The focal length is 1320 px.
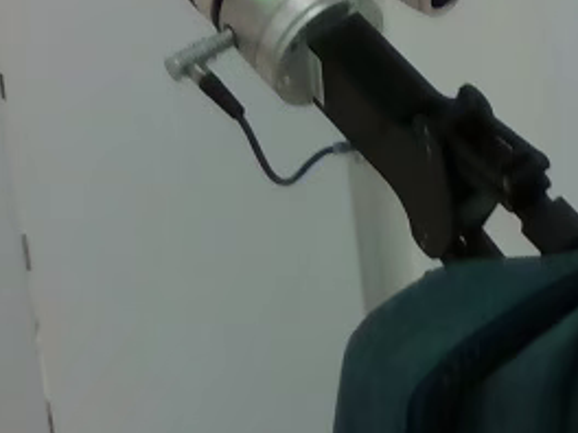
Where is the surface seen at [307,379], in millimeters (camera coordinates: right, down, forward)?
(21, 183, 1479)

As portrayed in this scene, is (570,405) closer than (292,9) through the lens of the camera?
Yes

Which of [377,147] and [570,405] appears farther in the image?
[377,147]

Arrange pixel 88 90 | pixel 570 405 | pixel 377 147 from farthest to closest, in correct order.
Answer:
pixel 88 90
pixel 377 147
pixel 570 405

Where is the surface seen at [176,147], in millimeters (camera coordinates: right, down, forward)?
(-122, -75, 1453)

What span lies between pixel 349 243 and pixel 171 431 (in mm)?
294

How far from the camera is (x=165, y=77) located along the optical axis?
144.7cm

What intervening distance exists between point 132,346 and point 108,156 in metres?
0.213

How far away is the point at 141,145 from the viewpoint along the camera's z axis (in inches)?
57.29

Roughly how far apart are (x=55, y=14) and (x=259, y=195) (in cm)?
28.8

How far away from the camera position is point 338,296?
1.465 metres

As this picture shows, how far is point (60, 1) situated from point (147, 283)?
31.6 cm

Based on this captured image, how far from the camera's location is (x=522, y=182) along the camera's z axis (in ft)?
1.722

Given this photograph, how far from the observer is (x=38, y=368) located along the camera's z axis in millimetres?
1475

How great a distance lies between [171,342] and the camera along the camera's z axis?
148.0 centimetres

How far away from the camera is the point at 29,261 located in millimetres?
1467

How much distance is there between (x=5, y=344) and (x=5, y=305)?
45 mm

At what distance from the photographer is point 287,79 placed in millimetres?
597

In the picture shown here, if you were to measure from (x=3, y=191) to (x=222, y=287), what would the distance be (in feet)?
0.845

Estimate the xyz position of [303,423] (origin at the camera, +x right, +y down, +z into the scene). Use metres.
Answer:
(0.016, 0.234, 1.486)

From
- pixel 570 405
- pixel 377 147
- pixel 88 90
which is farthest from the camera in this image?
pixel 88 90

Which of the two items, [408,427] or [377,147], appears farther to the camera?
[377,147]

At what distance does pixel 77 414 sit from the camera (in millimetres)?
1493
